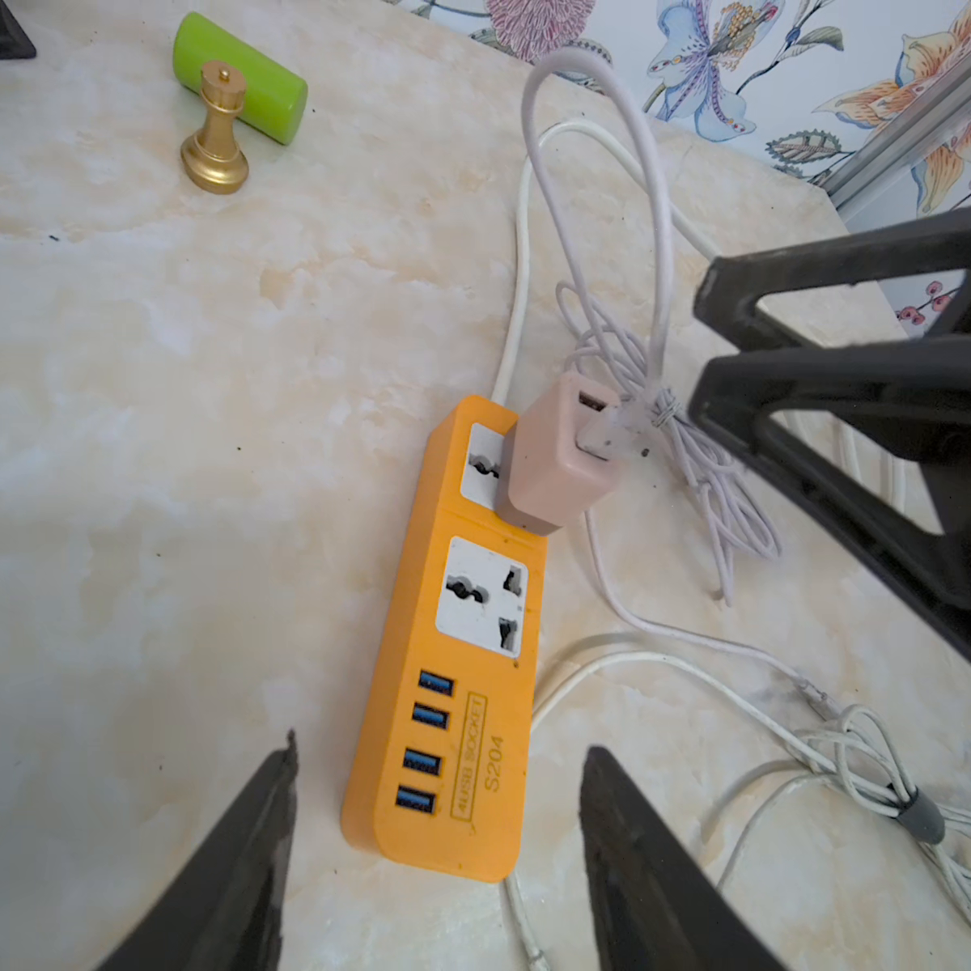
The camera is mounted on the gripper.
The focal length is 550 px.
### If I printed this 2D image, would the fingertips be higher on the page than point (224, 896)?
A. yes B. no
A. yes

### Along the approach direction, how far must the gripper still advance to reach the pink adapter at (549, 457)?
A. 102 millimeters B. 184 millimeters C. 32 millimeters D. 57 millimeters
A. 102 millimeters

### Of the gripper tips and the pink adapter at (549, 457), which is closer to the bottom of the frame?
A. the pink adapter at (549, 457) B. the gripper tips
B. the gripper tips

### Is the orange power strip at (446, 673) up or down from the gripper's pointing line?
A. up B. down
B. down

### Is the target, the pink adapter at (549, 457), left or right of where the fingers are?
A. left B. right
B. right

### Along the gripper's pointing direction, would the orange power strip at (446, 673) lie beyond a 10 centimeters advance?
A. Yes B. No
B. No

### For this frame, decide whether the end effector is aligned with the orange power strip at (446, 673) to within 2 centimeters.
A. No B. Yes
A. No

